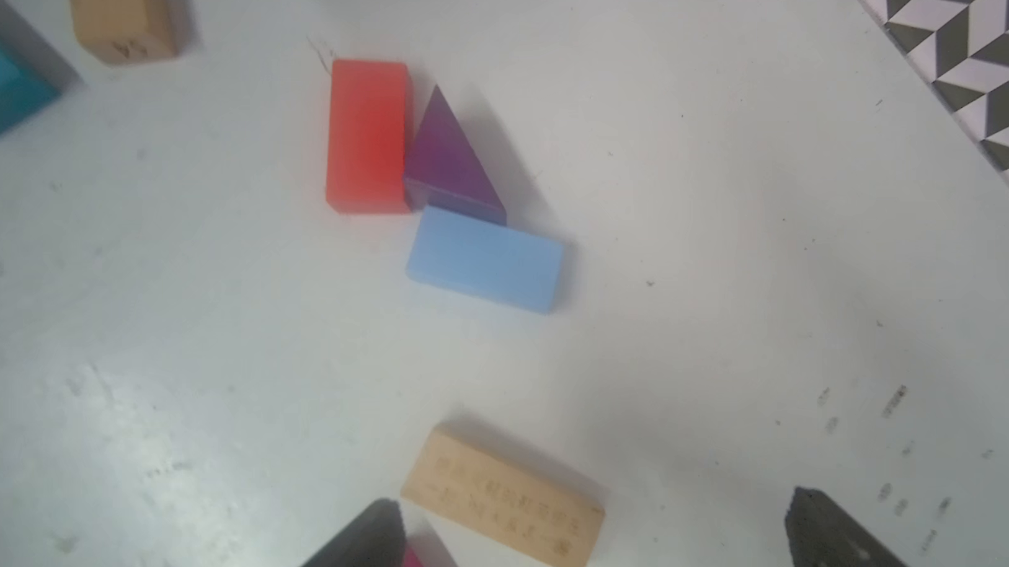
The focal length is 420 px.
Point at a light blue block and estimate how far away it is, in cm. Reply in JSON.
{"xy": [471, 256], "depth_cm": 16.6}
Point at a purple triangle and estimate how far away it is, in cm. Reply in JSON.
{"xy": [446, 178], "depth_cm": 16.2}
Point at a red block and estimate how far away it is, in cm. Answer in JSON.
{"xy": [371, 85], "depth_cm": 17.1}
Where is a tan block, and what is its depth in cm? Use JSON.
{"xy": [462, 483], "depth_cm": 15.2}
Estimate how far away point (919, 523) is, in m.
0.199
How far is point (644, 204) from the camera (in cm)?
21.1
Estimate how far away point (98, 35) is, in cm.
16.5
